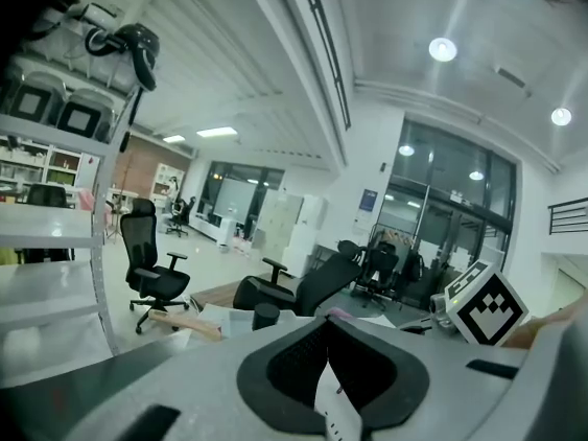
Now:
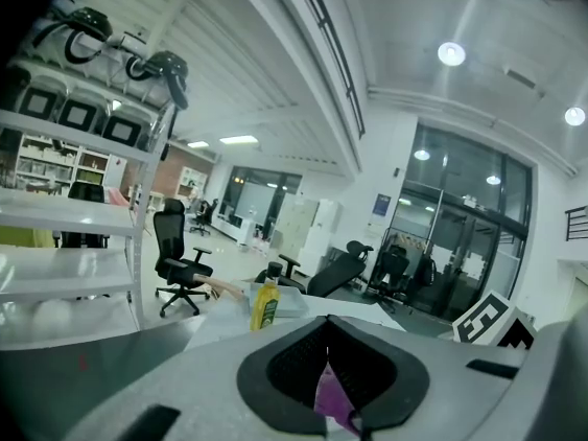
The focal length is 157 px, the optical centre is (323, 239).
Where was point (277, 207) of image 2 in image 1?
[258, 204]
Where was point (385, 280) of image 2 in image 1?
[375, 278]
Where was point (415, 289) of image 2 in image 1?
[403, 285]
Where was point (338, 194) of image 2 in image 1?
[323, 190]
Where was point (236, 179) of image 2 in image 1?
[215, 175]
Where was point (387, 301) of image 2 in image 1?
[377, 298]
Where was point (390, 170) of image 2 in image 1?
[376, 165]
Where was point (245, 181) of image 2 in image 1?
[225, 177]
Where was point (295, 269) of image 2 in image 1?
[281, 272]
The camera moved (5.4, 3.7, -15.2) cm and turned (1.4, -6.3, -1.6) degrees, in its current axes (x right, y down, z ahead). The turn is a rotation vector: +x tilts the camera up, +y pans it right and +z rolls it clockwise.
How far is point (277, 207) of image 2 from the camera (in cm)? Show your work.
Match in image 1: (258, 204)
Lens distortion: small
Corrected for the turn = (258, 204) rotated by (-1.4, 6.3, 1.6) degrees = (279, 208)
Shift in x = 279 - 277 = 2 px, too small to triangulate
Depth ≈ 442.8 cm
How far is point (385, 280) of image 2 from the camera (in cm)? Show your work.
Match in image 1: (375, 278)
Lens distortion: small
Corrected for the turn = (375, 278) rotated by (-1.4, 6.3, 1.6) degrees = (394, 286)
Shift in x = 394 - 385 = 9 px, too small to triangulate
Depth ≈ 261.0 cm
